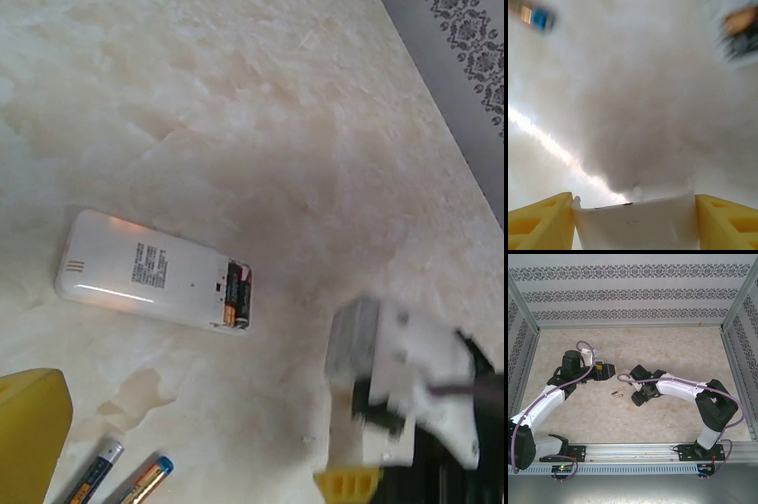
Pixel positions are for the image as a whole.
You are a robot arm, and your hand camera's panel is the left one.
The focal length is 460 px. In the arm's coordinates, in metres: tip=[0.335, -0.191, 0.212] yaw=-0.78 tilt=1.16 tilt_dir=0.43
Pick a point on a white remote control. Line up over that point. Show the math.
White remote control: pixel (145, 283)
Spot straight below the gripper: (41, 464)
Offset right in the image: about 0.025 m
Offset up in the image: about 0.098 m
Image right, in the arm's axes = (cos(yaw), sin(yaw)) = (cos(-0.78), sin(-0.78)) = (0.711, -0.703)
Image up, in the arm's axes = (-sin(yaw), cos(yaw)) = (0.703, 0.711)
Move = offset right * image right + offset up * image up = 0.025 * (0.711, -0.703) + 0.098 * (0.703, 0.711) = (0.087, 0.052) m
Goal = tip + move = (0.335, -0.191) + (0.087, 0.052) = (0.422, -0.139) m
Length of the move = sqrt(0.087^2 + 0.052^2) = 0.101 m
Lined up already (within 0.02 m)? 0.101 >= 0.02, so no
